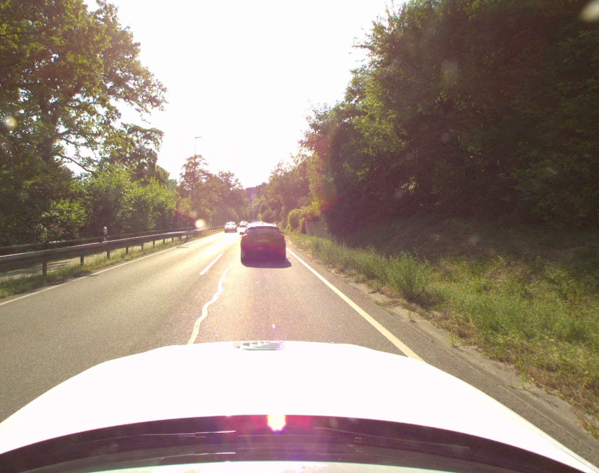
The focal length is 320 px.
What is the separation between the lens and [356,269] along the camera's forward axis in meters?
9.83

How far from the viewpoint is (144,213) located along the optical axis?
23.9 meters

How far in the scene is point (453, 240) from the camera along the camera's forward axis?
961 centimetres

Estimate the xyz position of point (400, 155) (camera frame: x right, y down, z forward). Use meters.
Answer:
(3.47, -2.88, 12.03)

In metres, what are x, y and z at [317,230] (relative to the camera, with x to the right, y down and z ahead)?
(1.24, -0.53, 26.82)

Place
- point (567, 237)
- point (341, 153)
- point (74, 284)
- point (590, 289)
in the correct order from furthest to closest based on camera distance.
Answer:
point (341, 153), point (74, 284), point (567, 237), point (590, 289)

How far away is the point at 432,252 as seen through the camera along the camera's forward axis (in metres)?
9.67

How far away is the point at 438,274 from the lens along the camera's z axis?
822 cm

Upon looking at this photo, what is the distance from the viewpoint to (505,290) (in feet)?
20.9

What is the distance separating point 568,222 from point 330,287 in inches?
218

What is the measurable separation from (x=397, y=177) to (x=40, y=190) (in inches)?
670

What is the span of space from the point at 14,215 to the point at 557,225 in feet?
56.7

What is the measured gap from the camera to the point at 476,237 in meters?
9.17

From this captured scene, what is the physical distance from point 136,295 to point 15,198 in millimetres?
9702

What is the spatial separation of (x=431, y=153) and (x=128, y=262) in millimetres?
11287

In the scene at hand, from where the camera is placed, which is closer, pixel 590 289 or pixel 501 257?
pixel 590 289

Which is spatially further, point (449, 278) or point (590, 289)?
point (449, 278)

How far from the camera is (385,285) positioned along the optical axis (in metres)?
7.67

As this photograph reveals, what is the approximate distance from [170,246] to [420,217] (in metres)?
14.1

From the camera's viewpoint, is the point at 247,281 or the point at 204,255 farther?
the point at 204,255

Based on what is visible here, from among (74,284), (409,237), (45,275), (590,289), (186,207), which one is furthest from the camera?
(186,207)

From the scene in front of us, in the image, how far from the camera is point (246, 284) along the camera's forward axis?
7778 mm

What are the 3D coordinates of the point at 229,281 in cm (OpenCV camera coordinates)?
(-183, 113, 818)
